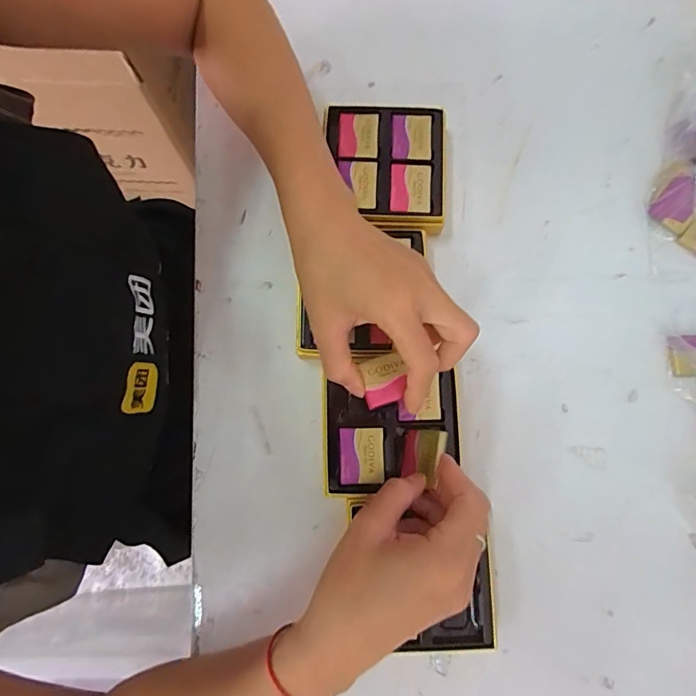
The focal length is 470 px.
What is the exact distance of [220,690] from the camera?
10.49 inches

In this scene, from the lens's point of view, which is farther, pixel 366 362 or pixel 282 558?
pixel 282 558

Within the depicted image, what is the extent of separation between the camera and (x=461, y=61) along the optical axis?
16.35 inches

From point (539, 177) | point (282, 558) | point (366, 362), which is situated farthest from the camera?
point (539, 177)

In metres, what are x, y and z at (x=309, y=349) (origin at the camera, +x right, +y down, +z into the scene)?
(-0.028, 0.001, 0.342)

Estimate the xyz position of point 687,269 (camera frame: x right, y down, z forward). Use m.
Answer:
(0.274, -0.064, 0.378)

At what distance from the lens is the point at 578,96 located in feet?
1.351

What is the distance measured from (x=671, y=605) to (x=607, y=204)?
31.1 cm

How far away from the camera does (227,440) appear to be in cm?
35.8

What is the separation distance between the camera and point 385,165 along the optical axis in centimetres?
36.7

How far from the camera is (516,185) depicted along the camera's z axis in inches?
15.68

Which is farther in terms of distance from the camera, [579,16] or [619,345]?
[579,16]

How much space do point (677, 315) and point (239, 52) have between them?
0.384 meters

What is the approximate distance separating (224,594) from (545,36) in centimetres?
54.0

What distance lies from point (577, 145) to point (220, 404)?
37.1 centimetres

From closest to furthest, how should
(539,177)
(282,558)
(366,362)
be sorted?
1. (366,362)
2. (282,558)
3. (539,177)

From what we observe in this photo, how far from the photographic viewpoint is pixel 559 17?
16.88 inches

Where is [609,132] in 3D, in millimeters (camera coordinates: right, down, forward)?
(224, -185, 401)

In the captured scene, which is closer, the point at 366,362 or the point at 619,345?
the point at 366,362

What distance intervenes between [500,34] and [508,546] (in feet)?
1.434

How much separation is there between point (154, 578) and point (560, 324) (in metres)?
0.739

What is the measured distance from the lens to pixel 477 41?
0.422 m

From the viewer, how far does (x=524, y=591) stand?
1.118ft
